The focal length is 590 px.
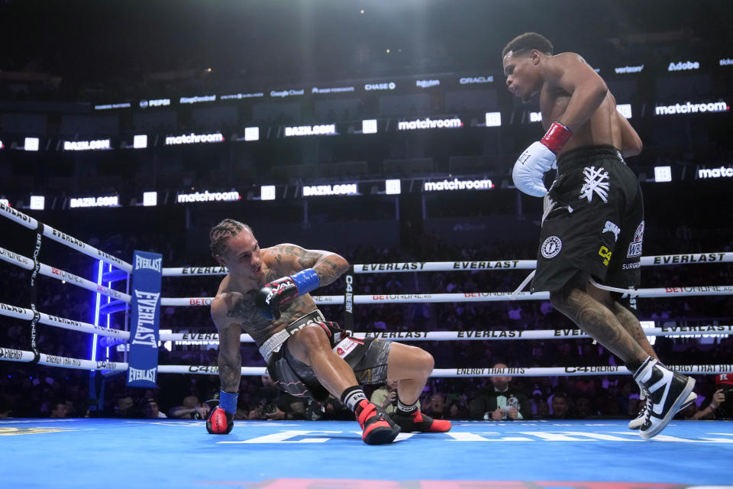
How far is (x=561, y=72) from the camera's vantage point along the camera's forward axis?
2268 mm

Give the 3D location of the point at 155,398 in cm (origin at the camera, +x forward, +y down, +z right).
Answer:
(948, 247, -339)

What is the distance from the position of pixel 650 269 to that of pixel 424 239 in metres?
5.73

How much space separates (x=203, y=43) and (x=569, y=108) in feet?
72.4

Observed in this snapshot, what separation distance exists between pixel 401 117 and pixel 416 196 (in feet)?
8.16

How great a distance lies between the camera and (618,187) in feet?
6.97

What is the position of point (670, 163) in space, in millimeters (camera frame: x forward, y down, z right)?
(15398, -2103, 7922)

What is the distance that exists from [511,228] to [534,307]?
5.36m

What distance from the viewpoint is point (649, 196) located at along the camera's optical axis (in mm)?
16859

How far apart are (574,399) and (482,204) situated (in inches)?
384

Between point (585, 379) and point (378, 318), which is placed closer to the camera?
point (585, 379)

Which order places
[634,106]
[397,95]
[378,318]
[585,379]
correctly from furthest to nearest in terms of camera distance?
[397,95] > [634,106] > [378,318] > [585,379]

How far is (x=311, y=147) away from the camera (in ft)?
62.2

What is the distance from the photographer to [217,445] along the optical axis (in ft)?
6.21

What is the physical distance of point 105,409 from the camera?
8.89 meters

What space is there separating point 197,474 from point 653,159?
16824 millimetres

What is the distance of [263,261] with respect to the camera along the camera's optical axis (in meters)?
2.52

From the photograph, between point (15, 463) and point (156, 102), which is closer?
point (15, 463)

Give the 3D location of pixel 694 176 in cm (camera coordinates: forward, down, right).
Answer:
(1495, -171, 831)

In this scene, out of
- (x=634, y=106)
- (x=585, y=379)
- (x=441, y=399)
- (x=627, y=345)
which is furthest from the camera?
(x=634, y=106)

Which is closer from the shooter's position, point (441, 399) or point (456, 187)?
point (441, 399)

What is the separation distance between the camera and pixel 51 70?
2077 centimetres

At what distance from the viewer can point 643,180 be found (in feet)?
50.9
